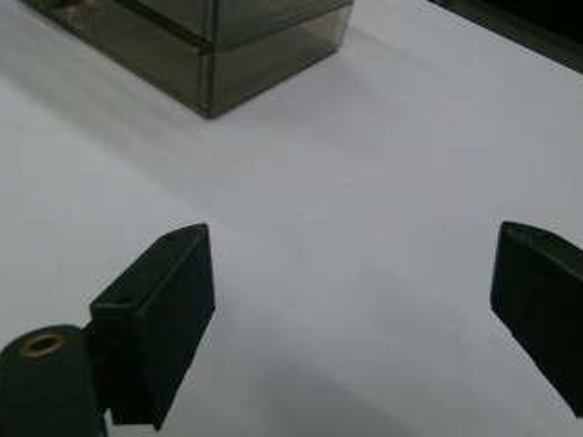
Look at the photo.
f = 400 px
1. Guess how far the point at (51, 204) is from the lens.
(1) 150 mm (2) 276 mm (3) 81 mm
1
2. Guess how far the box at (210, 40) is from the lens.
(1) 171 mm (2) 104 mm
1
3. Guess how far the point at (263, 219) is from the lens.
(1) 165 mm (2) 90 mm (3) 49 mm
1
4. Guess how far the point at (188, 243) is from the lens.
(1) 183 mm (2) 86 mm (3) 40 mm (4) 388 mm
2
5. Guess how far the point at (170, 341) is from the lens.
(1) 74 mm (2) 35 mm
1
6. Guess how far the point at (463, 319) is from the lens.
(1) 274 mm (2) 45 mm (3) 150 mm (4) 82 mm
3
